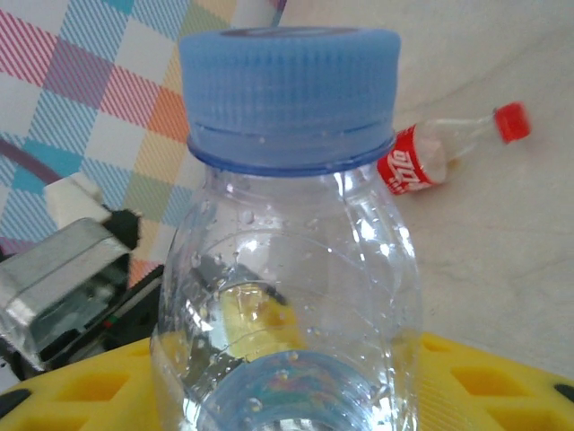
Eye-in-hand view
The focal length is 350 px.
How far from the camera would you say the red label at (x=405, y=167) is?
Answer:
The range from the camera to the red label at (x=405, y=167) is 32.9cm.
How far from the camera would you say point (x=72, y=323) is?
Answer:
The range from the camera to point (x=72, y=323) is 14.2cm.
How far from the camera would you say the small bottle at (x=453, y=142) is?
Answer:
The range from the camera to the small bottle at (x=453, y=142) is 35.8cm.
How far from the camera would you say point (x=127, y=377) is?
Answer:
The range from the camera to point (x=127, y=377) is 6.8cm.
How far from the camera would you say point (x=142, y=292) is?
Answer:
The range from the camera to point (x=142, y=292) is 18.9cm.
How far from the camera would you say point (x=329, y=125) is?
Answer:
The range from the camera to point (x=329, y=125) is 7.4cm.
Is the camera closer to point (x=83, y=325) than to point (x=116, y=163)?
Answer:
Yep
